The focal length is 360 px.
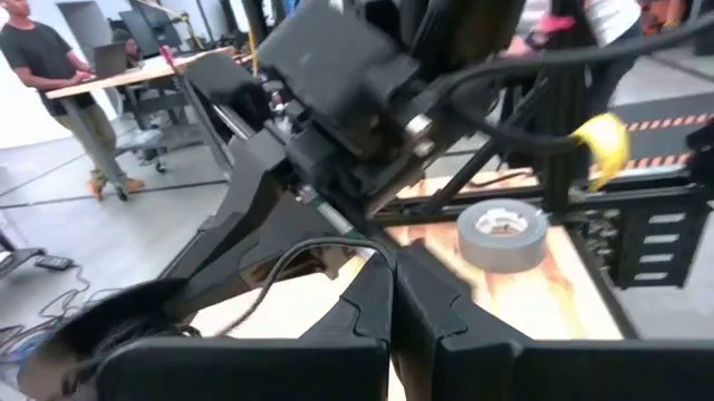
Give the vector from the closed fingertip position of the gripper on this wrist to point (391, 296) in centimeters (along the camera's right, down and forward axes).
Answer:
(-0.4, 0.0, -3.4)

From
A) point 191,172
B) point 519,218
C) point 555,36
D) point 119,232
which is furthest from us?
point 191,172

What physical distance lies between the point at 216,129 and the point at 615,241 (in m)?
0.716

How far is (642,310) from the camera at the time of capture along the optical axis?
1.244 meters

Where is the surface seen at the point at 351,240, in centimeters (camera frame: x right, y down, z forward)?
(-0.3, 1.5, 15.2)

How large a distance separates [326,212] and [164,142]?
11.490ft

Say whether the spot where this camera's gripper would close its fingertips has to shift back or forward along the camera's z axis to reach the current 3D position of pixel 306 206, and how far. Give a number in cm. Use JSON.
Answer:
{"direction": "forward", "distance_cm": 4.9}

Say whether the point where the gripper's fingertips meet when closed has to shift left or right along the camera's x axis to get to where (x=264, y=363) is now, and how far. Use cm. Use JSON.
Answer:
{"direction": "left", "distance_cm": 1.9}

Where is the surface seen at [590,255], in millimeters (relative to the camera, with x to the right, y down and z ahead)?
(350, 79, 543)

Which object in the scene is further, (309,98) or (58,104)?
(58,104)

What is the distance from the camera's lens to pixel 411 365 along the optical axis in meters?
0.081

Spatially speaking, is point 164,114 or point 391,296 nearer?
point 391,296

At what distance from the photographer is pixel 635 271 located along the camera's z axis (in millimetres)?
664

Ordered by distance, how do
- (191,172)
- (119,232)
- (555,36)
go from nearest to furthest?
(555,36), (119,232), (191,172)

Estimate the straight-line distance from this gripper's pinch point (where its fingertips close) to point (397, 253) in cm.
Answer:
1.0

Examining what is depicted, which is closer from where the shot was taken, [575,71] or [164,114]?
[575,71]

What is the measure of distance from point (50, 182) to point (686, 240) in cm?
507.6

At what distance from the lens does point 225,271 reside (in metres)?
0.153

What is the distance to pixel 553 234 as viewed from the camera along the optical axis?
601 millimetres

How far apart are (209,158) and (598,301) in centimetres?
366.8

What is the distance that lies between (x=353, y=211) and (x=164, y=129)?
372.9cm

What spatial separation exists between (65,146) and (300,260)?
19.823ft

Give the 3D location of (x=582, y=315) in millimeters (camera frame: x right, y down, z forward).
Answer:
(285, 144, 458)

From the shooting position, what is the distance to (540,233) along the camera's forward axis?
538 mm

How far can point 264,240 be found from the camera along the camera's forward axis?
15.7 cm

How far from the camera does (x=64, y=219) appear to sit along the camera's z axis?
3.050 metres

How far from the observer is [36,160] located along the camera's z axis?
446.7cm
